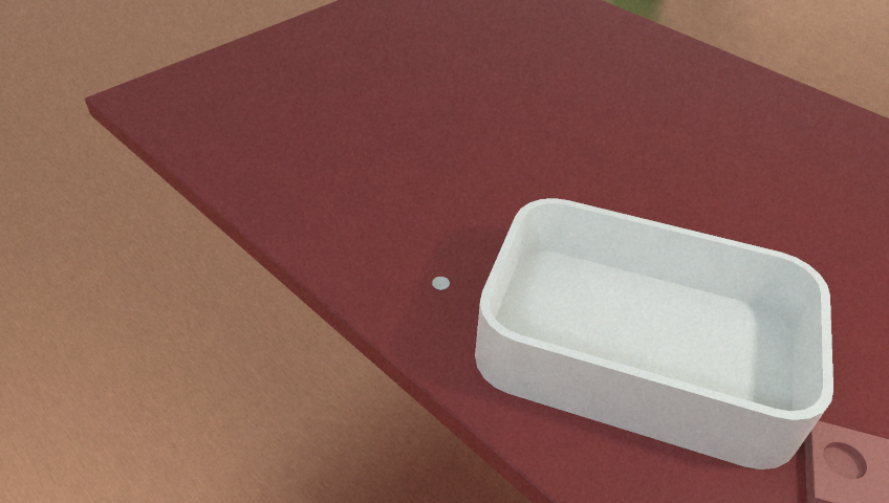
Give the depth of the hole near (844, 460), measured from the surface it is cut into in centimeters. around 0.9 cm
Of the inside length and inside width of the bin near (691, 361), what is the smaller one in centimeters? around 17.8 cm
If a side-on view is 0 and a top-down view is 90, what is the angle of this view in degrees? around 44 degrees
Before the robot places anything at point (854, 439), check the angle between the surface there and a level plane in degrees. around 0 degrees
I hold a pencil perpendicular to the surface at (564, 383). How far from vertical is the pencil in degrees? around 90 degrees
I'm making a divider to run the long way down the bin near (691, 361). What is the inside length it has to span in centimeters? around 27.7 cm
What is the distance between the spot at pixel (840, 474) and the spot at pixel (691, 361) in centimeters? around 14.9 cm
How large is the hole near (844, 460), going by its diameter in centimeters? around 3.4 cm
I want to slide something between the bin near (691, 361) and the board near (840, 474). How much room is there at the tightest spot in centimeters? around 0.4 cm
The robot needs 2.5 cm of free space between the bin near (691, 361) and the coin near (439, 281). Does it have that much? yes
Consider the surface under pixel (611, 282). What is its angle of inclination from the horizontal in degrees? around 0 degrees
